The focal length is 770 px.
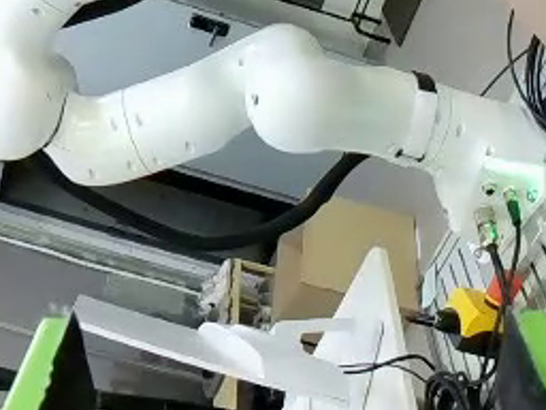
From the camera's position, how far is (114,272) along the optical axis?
3852mm

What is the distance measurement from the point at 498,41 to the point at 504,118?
2191 millimetres

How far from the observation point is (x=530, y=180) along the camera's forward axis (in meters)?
0.906

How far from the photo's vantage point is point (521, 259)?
92.5cm

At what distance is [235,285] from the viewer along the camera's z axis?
3.404 m

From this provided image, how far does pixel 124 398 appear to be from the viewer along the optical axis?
59.4 cm

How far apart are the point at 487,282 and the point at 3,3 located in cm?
70.5

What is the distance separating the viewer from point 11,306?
11.573ft

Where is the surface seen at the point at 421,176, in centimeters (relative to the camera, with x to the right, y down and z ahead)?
(65.2, -12.1, 337.0)

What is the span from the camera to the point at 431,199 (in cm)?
316.8

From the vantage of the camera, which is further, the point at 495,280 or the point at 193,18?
the point at 193,18

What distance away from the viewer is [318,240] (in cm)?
313.1

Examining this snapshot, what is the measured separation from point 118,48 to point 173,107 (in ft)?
12.443

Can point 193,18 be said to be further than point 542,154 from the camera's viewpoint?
Yes

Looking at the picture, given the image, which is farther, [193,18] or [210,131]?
[193,18]

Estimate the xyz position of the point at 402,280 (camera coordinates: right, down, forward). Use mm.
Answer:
(513, 308, 3063)

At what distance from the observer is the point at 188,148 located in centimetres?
93.0

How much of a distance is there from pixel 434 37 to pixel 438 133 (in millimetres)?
3055

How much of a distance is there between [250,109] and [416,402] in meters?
0.468

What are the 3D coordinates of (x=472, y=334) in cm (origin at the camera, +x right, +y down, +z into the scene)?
(23.3, 15.5, 88.4)

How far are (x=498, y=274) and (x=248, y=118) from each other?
13.91 inches
